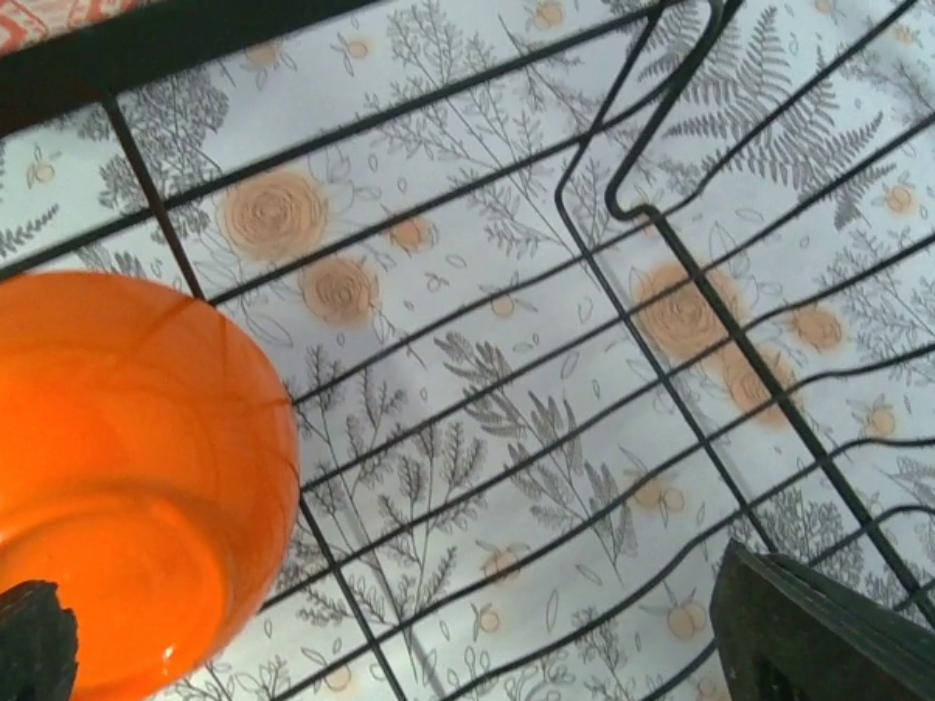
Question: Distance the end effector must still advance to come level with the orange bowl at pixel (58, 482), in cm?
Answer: 3.3 centimetres

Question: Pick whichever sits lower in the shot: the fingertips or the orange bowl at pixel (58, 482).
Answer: the fingertips

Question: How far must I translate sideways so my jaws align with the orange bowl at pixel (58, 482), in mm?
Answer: 64 millimetres left

